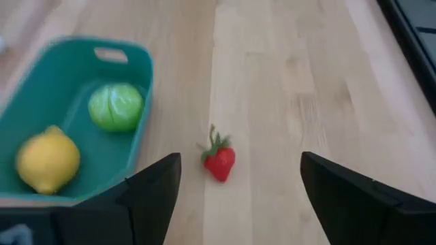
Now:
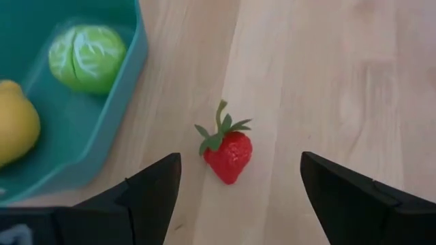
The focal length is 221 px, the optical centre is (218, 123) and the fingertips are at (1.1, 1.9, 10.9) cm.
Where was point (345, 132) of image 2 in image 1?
[293, 140]
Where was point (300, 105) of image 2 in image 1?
[262, 125]
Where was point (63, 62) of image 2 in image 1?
[102, 110]
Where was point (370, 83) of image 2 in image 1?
[303, 107]
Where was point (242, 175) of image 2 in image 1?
[231, 174]
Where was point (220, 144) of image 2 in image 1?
[216, 152]
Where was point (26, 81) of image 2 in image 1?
[63, 127]
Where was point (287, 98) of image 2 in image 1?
[253, 121]
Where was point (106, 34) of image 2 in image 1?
[130, 89]
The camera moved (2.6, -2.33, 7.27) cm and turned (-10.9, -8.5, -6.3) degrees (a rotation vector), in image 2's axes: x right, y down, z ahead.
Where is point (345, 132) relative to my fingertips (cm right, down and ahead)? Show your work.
In image 1: (293, 140)
Lens distortion: small
Corrected for the turn = (293, 140) rotated by (10.9, 8.5, 6.3) degrees = (332, 108)
Parallax in y = 108 - 132 = -24 px
Pixels from centre = 108 - 123 = -15 px
Depth = (focal length * move down - pixels from centre * move ahead) / parallax = (221 * (-2.33) - (-15) * 7.27) / (-24) = (-514.93 - (-109.05)) / (-24) = -405.88 / (-24) = 16.9 cm
Right of the camera = (x - centre x) * depth / focal length = (345 - 218) * 16.9 / 221 = 9.7 cm
Down from the camera = (y - centre y) * depth / focal length = (132 - 123) * 16.9 / 221 = 0.7 cm
Offset = (right, down, depth) - fingertips = (9.7, 0.7, 16.9) - (1.1, 1.9, 10.9) = (8.6, -1.2, 6.0) cm
Is that point where the fingertips would close? no
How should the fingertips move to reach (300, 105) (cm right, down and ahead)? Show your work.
In image 1: (262, 125)
Lens distortion: small
Corrected for the turn = (262, 125) rotated by (10.9, 8.5, 6.3) degrees = (300, 89)
Parallax in y = 89 - 105 = -16 px
Pixels from centre = 89 - 123 = -34 px
Depth = (focal length * move down - pixels from centre * move ahead) / parallax = (221 * (-2.33) - (-34) * 7.27) / (-16) = (-514.93 - (-247.18)) / (-16) = -267.75 / (-16) = 16.7 cm
Right of the camera = (x - centre x) * depth / focal length = (300 - 218) * 16.7 / 221 = 6.2 cm
Down from the camera = (y - centre y) * depth / focal length = (105 - 123) * 16.7 / 221 = -1.4 cm
Offset = (right, down, depth) - fingertips = (6.2, -1.4, 16.7) - (1.1, 1.9, 10.9) = (5.1, -3.3, 5.8) cm
Is that point where the fingertips would close? no
